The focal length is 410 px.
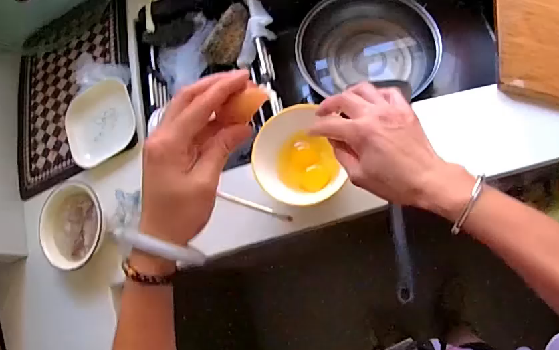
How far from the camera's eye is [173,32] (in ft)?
2.470

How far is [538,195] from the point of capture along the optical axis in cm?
59.4

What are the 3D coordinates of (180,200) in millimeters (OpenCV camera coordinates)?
(-76, 18, 310)

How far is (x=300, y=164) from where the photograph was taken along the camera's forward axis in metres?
0.568

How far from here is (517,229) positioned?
11.52 inches

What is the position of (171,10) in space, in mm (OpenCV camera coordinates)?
(-214, -332, 756)

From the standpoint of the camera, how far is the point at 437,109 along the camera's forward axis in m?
0.548

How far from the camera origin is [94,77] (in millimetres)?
673

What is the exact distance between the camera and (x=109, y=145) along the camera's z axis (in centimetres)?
68.6

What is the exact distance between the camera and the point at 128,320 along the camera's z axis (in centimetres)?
31.1

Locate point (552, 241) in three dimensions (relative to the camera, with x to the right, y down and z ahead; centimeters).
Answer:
(22.1, 4.6, 27.9)

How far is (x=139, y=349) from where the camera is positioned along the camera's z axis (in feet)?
0.996
